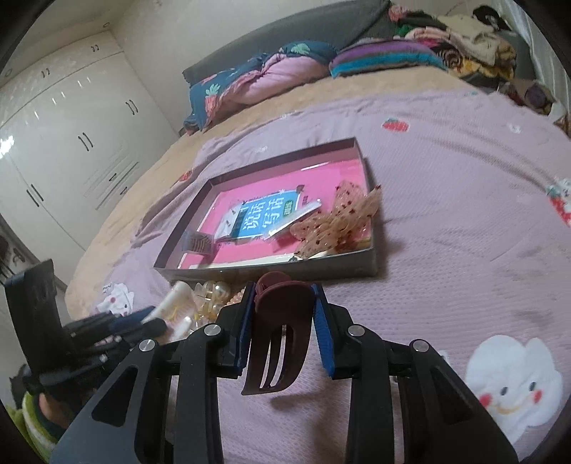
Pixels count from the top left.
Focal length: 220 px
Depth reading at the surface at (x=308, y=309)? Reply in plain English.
The depth is 105 millimeters.
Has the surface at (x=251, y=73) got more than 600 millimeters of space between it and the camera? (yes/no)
Yes
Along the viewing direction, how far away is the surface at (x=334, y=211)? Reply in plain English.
Estimated at 221 millimeters.
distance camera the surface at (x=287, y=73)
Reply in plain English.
Somewhere near 1022 millimeters.
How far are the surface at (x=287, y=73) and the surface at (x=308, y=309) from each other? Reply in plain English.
It comes to 1334 millimeters.
